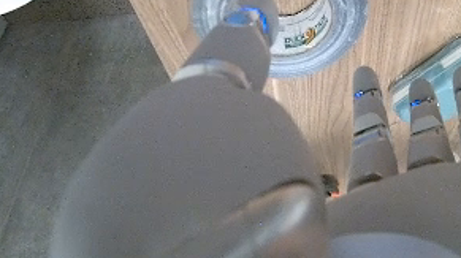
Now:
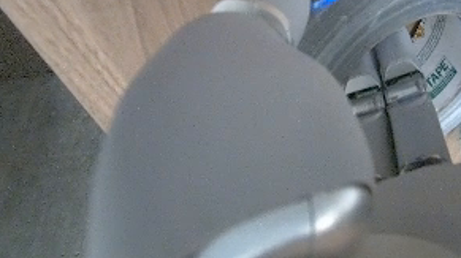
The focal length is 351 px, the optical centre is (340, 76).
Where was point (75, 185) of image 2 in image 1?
[107, 115]
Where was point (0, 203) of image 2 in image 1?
[47, 122]
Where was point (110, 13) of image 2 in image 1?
out of view
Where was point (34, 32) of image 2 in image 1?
out of view
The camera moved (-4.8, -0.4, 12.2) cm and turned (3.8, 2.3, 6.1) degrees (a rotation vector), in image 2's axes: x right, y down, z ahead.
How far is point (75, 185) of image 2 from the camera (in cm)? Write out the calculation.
Same point in image 1: (107, 115)
Lens distortion: small, but non-square pixels can throw off triangulation
Estimated depth ≈ 89.5 cm
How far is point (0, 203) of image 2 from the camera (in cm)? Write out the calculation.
Same point in image 1: (47, 122)
Lens distortion: small, but non-square pixels can throw off triangulation
Estimated depth ≈ 85.5 cm
